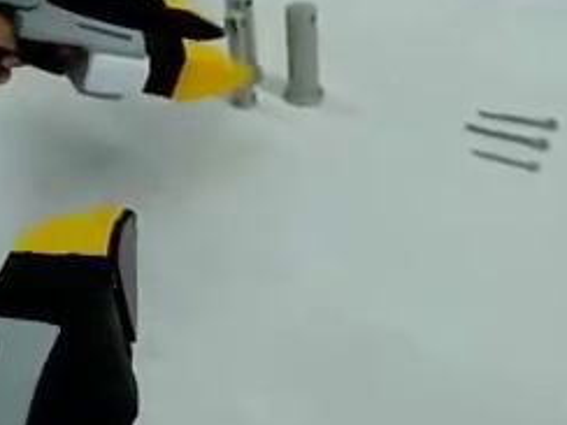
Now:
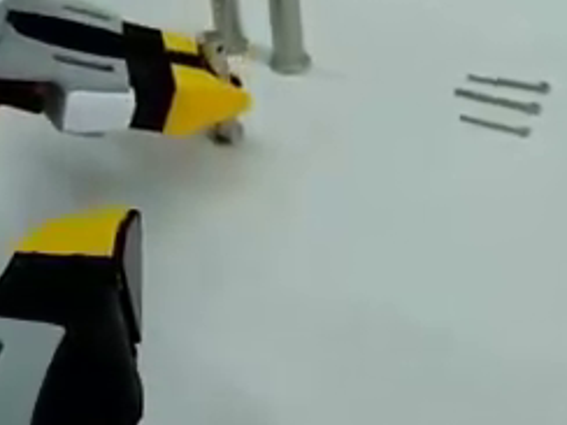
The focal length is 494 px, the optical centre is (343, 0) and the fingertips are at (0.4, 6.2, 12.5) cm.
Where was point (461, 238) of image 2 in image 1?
[472, 265]
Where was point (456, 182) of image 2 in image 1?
[467, 212]
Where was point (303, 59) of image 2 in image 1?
[317, 92]
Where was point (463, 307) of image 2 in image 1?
[473, 332]
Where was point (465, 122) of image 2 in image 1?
[475, 155]
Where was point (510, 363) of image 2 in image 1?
[515, 385]
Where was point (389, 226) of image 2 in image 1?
[402, 253]
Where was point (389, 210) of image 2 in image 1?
[402, 238]
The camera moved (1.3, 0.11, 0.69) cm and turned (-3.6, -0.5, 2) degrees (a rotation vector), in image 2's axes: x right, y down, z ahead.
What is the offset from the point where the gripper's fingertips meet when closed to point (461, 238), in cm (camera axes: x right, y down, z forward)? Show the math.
In image 1: (472, 265)
Lens distortion: too large to triangulate
Estimated depth ~ 19.0 cm
Right of the camera ~ 5.1 cm
Down from the camera ~ 10.2 cm
From the fingertips = (right, down, depth) - fingertips = (5.1, 10.2, 19.0) - (0.4, 6.2, 12.5) = (4.7, 4.0, 6.5) cm
If I closed now, would that point be between the fingertips? no
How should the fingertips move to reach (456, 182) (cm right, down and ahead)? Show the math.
In image 1: (467, 212)
Lens distortion: too large to triangulate
Estimated depth ~ 22.0 cm
Right of the camera ~ 5.4 cm
Down from the camera ~ 8.7 cm
From the fingertips = (right, down, depth) - fingertips = (5.4, 8.7, 22.0) - (0.4, 6.2, 12.5) = (5.0, 2.5, 9.5) cm
If I closed now, would that point be between the fingertips? no
